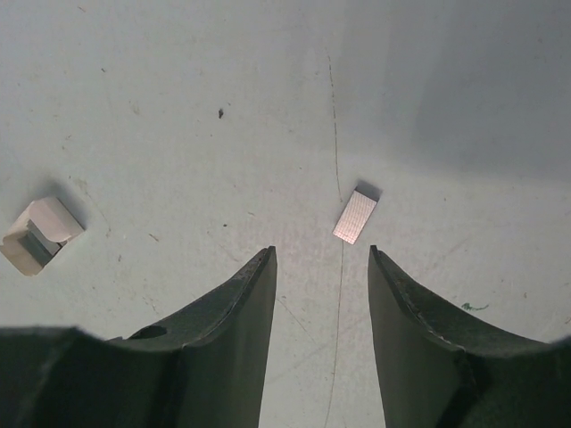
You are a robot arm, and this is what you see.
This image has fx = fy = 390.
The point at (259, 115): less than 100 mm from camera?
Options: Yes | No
No
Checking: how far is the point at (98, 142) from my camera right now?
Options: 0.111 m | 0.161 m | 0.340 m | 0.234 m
0.234 m
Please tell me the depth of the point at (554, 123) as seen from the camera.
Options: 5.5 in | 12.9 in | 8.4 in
5.5 in
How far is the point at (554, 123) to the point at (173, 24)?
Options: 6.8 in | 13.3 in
6.8 in
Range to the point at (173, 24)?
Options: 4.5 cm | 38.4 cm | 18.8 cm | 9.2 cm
18.8 cm
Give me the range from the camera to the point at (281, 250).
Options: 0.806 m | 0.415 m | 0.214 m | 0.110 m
0.214 m
